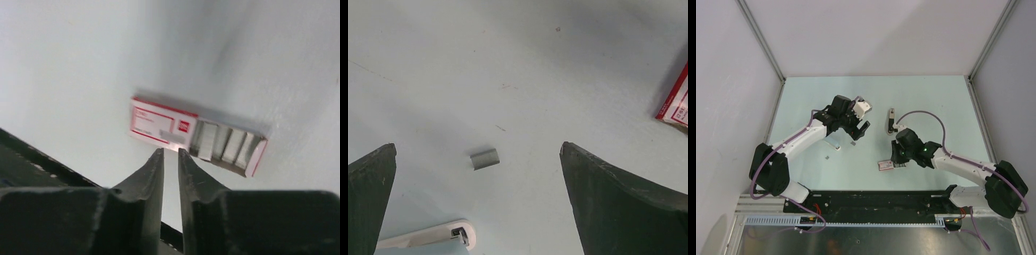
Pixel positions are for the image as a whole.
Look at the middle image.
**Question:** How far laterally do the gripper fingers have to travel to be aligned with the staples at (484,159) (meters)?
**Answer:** right: 0.006

